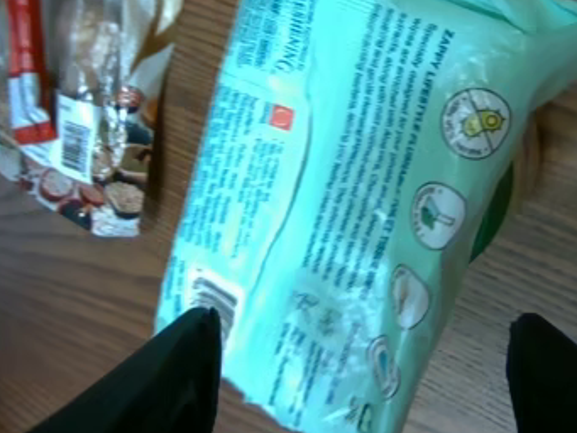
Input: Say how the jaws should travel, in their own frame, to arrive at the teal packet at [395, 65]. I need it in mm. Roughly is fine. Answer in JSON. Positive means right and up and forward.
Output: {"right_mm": 5, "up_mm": 40, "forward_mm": 29}
